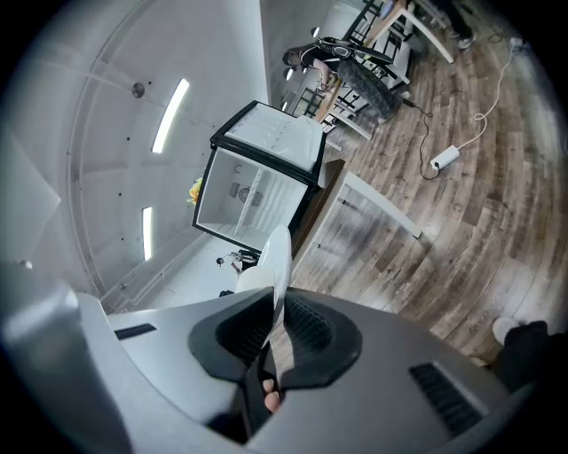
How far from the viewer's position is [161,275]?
2.971m

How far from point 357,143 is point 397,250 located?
1.924 metres

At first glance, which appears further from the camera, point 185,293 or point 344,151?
point 185,293

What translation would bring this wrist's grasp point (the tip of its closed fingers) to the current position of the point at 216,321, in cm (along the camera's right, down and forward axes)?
(-2.6, -0.5, -5.3)

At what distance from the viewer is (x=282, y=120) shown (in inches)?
23.16

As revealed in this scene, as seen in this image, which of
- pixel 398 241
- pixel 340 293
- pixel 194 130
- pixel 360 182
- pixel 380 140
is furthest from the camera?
pixel 194 130

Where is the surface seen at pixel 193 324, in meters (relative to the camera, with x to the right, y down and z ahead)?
(-0.042, 0.048, 0.048)

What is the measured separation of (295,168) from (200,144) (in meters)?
4.032

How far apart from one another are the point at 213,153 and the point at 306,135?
448 mm

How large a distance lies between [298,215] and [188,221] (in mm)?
4987

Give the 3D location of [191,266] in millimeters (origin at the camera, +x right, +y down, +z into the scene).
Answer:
(-2904, 1364, 3719)

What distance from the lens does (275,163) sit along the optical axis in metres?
0.489

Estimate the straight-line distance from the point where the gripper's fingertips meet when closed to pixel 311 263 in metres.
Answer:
1.897

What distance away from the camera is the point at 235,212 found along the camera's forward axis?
80.0cm

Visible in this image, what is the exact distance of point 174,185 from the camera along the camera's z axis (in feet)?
9.792

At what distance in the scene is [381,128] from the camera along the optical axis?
134.7 cm

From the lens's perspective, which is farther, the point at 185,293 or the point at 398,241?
the point at 185,293

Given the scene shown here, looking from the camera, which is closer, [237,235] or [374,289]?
[237,235]

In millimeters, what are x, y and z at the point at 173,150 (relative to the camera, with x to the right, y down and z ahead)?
(-2530, -1717, 2391)

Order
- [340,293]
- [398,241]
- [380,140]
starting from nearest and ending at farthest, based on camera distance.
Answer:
[398,241] < [340,293] < [380,140]

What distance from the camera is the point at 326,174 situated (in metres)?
0.542

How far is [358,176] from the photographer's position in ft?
5.203

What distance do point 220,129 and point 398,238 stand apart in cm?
125.2

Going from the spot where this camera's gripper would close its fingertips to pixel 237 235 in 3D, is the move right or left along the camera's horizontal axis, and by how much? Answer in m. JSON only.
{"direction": "left", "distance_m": 0.224}

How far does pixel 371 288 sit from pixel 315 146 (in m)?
1.037

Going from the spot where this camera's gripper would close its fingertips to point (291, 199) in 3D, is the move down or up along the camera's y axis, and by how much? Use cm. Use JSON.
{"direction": "up", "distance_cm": 18.8}

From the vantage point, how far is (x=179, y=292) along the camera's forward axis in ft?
9.922
